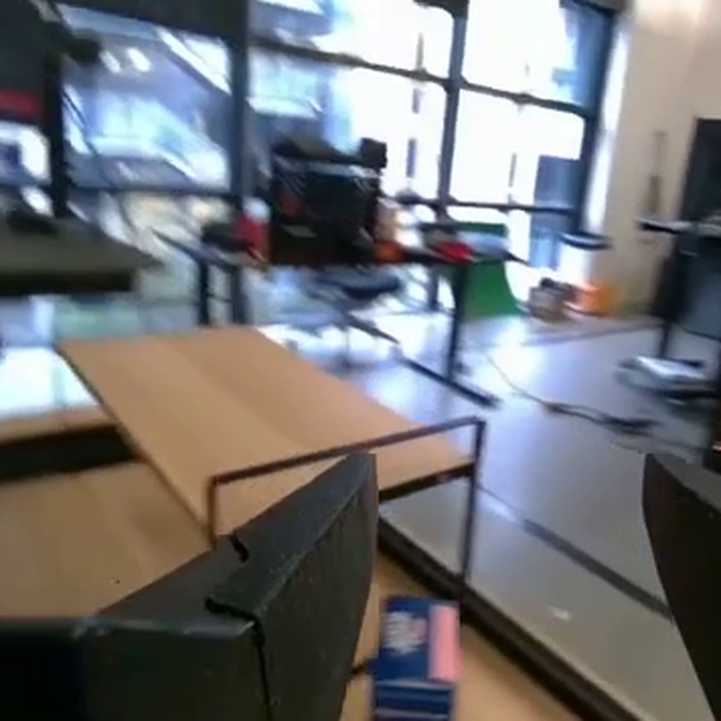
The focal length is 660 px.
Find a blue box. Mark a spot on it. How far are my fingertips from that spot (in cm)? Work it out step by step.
Where the fingertips would meet: at (521, 476), depth ≈ 10.9 cm
Blue box: at (418, 659), depth ≈ 32.1 cm
Ahead = object depth - fingertip depth = 32.1 - 10.9 = 21.2 cm
Right of the fingertips ≈ -3.0 cm
Down from the fingertips ≈ 12.6 cm
Distance = √(ahead² + right² + down²) = √(21.2² + (-3.0)² + 12.6²) = 24.8 cm
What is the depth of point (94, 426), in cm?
74.2
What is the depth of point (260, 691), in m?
0.060
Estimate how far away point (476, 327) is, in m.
4.977
